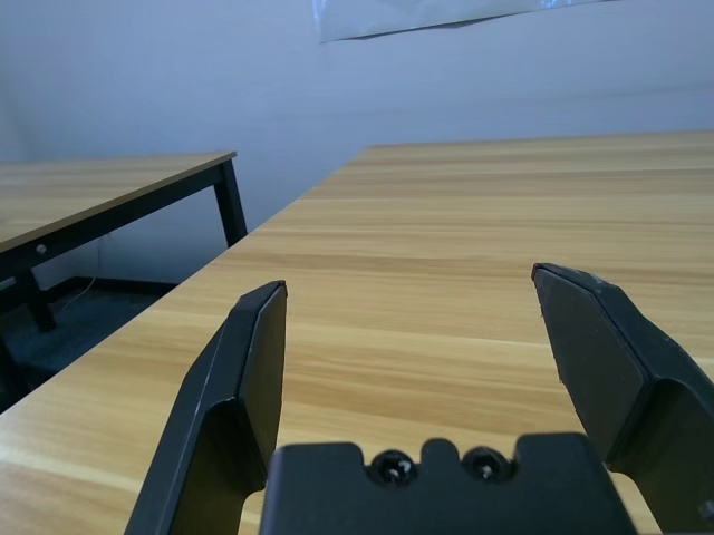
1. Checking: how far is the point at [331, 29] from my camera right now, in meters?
1.241 m, roughly.
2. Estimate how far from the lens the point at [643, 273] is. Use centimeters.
That's 37.4 cm.
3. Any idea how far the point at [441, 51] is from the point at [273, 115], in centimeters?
Approximately 58.8 cm.
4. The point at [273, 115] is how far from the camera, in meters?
Approximately 1.466 m.
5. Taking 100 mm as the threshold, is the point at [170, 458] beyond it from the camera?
nope
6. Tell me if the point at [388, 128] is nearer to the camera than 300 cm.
yep
